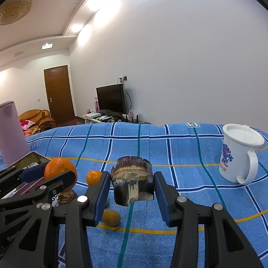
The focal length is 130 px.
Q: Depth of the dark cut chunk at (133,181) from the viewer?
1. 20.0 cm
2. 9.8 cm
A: 2
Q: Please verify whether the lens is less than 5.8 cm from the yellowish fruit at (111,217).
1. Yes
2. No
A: 2
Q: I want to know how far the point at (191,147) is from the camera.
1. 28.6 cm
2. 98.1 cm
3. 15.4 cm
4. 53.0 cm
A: 1
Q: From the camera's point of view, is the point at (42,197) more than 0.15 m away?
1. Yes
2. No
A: 2
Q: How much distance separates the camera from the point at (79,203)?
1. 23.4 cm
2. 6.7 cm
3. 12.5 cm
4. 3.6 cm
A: 2
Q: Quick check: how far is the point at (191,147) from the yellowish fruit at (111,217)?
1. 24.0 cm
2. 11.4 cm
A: 1
